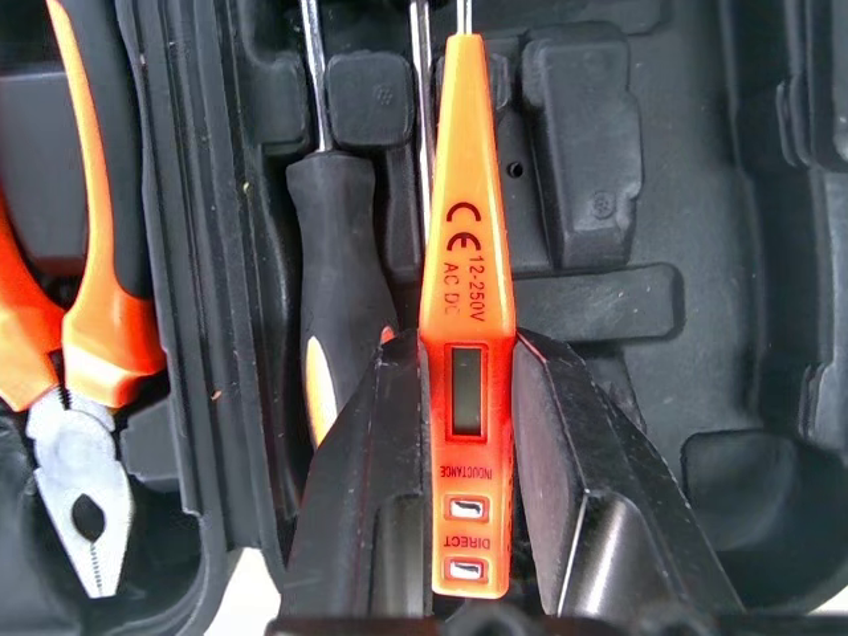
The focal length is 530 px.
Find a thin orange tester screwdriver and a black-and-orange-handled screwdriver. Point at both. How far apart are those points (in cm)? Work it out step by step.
Thin orange tester screwdriver: at (467, 298), depth ~ 9.4 cm
Black-and-orange-handled screwdriver: at (349, 317), depth ~ 10.8 cm
Gap across the image ~ 2.3 cm
Depth gap = 10.8 - 9.4 = 1.4 cm
Total distance = sqrt(gap across the image**2 + depth gap**2) = sqrt(2.3**2 + 1.4**2) = 2.7 cm
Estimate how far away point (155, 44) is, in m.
0.103
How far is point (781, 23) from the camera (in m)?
0.112
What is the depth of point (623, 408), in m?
0.113
